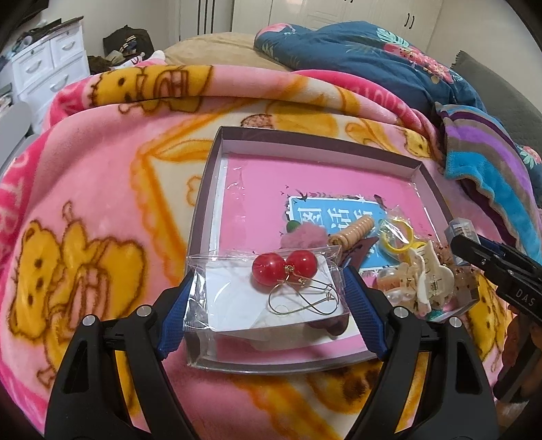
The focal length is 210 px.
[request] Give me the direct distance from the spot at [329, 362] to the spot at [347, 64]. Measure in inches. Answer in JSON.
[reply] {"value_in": 22.4}
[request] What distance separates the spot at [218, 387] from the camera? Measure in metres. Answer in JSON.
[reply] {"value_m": 0.116}
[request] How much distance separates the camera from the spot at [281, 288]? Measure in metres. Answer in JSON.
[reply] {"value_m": 0.101}
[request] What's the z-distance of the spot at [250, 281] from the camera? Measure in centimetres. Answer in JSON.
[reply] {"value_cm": 10.0}
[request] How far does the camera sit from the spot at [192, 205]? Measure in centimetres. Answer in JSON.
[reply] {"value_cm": 19.8}
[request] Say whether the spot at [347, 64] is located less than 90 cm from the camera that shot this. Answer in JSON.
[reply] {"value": true}
